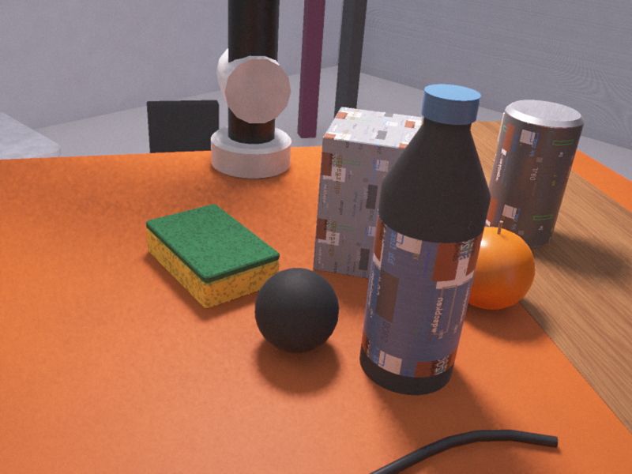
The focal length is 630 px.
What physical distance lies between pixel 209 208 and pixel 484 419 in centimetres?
28.6

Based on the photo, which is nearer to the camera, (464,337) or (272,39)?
(464,337)

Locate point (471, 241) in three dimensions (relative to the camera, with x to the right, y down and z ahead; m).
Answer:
(0.087, 0.002, 0.352)

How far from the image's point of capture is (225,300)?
470mm

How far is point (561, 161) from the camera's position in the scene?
53.3 cm

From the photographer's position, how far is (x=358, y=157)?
468 millimetres

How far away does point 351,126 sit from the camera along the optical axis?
49.2cm

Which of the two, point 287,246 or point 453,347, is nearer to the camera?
point 453,347

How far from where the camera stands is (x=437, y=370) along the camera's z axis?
1.290ft

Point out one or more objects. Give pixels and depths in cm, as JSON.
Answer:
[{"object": "ball", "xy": [296, 310], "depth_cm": 39.5}, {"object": "box", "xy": [355, 186], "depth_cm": 47.9}, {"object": "bottle", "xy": [426, 248], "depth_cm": 34.8}, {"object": "can", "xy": [532, 168], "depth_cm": 53.6}]

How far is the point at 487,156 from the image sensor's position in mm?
779

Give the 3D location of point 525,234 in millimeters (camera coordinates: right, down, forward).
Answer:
(188, -2, 565)

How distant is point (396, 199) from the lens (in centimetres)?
34.7

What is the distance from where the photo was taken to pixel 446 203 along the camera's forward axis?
1.103 ft

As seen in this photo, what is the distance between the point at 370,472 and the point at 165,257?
0.243 m

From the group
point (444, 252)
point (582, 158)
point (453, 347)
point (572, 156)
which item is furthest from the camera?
point (582, 158)

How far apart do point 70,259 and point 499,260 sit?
0.337 m

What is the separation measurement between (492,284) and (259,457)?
210 millimetres
